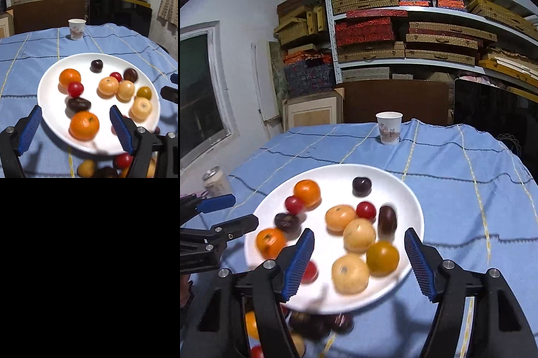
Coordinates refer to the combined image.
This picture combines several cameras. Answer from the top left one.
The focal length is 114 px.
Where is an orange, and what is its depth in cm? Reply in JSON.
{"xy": [70, 77], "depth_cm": 22.4}
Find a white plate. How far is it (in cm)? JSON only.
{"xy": [49, 102], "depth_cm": 20.8}
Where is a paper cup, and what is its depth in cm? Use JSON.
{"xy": [76, 29], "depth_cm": 43.6}
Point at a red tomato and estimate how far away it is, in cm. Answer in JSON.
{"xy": [75, 89], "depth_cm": 20.1}
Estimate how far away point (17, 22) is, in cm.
105.0
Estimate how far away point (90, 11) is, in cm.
111.9
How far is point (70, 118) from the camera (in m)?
0.199
